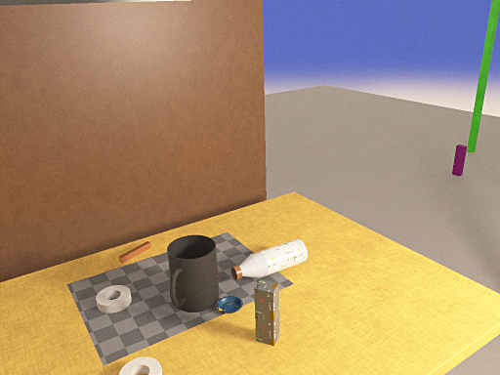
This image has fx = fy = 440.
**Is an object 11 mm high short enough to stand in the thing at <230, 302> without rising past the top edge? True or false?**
false

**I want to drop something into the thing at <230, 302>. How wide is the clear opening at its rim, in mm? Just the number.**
48

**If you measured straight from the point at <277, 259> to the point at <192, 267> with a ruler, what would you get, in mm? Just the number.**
222

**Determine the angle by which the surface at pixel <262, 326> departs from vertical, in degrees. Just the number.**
0

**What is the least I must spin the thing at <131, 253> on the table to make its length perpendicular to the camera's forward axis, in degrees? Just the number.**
53

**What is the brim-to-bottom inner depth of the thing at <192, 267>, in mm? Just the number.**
122

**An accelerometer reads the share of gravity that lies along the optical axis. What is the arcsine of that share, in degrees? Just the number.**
23

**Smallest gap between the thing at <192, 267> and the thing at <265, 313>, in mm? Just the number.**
126

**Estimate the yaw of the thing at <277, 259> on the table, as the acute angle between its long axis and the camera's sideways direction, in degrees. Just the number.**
30

